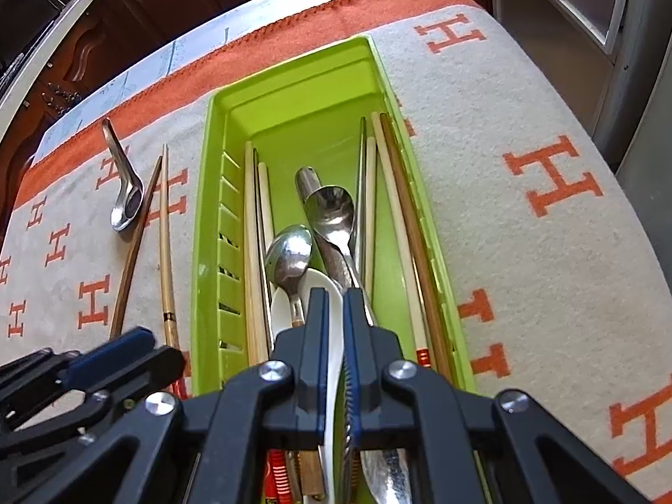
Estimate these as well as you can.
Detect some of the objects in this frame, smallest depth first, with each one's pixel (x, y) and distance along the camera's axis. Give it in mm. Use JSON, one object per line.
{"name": "wooden chopstick", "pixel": [437, 336], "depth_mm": 155}
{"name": "wooden chopstick", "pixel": [410, 279], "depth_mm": 175}
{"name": "wooden chopstick", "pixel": [178, 389], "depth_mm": 188}
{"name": "metal spoon", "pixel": [287, 259], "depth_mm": 189}
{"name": "metal spoon", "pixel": [129, 202], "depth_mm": 288}

